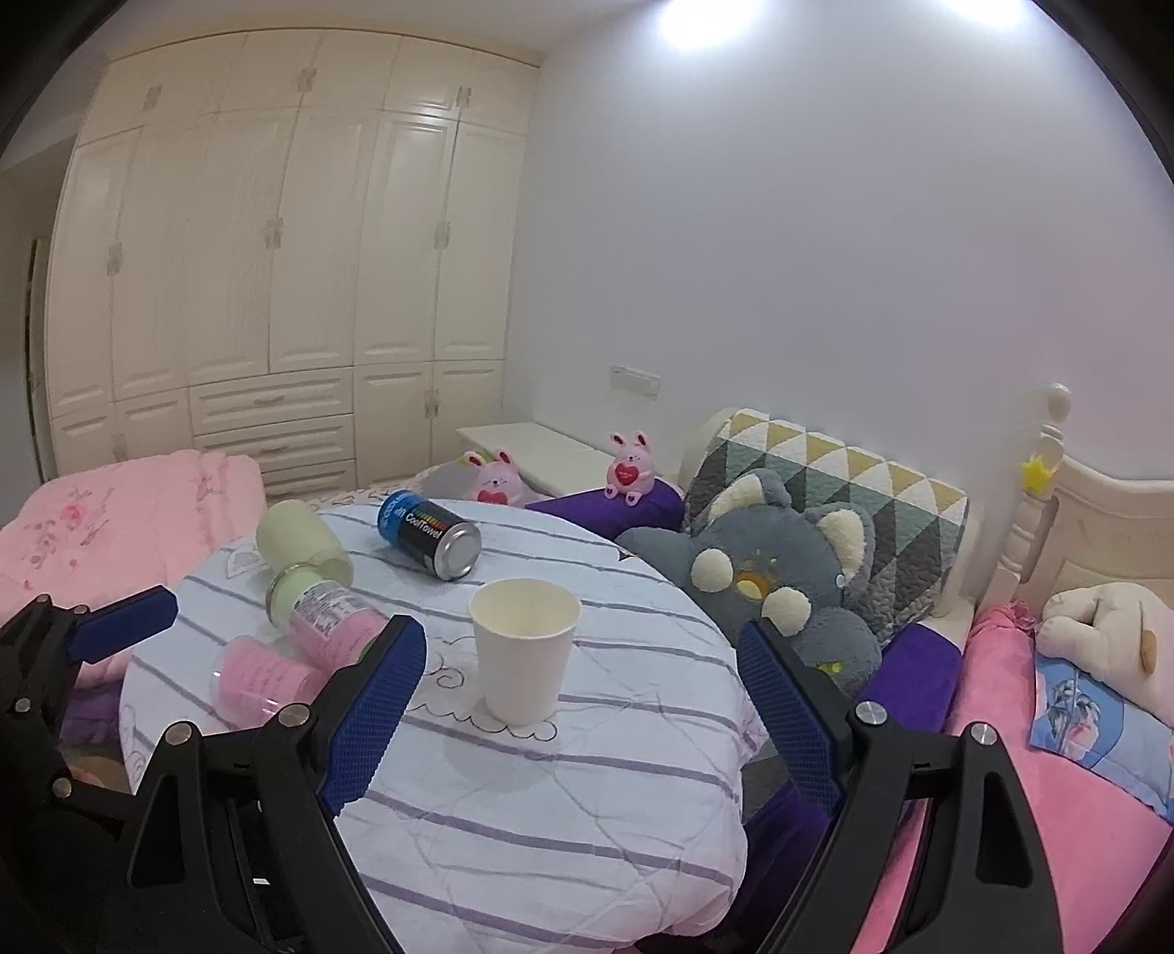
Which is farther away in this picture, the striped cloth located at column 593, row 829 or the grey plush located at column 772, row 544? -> The grey plush
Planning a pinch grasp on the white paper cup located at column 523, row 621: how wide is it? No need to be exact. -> 0.06 m
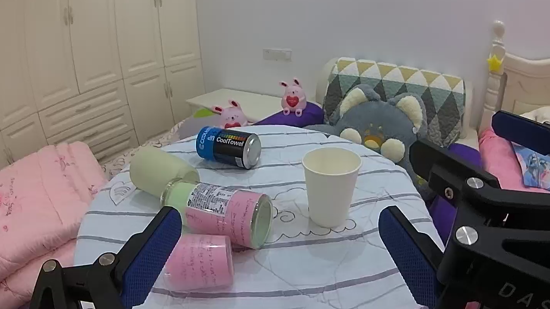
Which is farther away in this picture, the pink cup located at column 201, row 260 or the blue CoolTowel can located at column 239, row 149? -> The blue CoolTowel can
